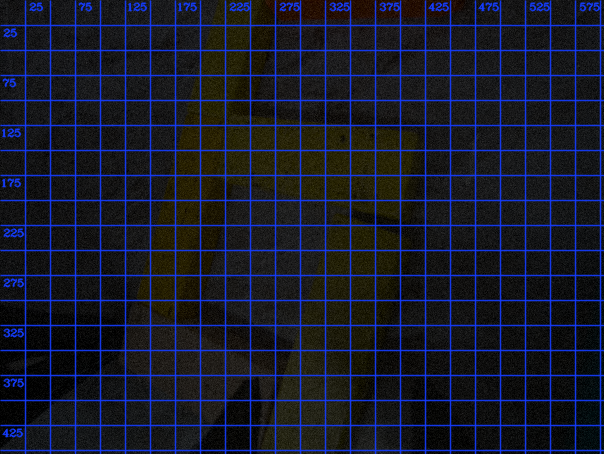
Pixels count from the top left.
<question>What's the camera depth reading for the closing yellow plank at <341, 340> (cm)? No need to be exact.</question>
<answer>roughly 12 cm</answer>
